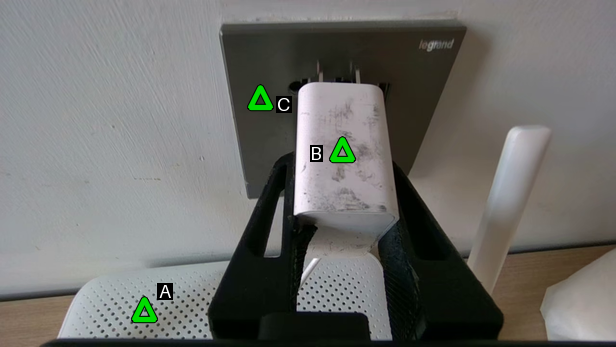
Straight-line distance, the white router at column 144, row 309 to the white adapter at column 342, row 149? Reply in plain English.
The estimated distance from the white adapter at column 342, row 149 to the white router at column 144, row 309 is 18.0 centimetres.

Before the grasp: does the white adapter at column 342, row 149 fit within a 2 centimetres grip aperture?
no

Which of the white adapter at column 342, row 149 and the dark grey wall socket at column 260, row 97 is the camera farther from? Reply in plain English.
Comparing how far the white adapter at column 342, row 149 and the dark grey wall socket at column 260, row 97 are from the camera, the farther is the dark grey wall socket.

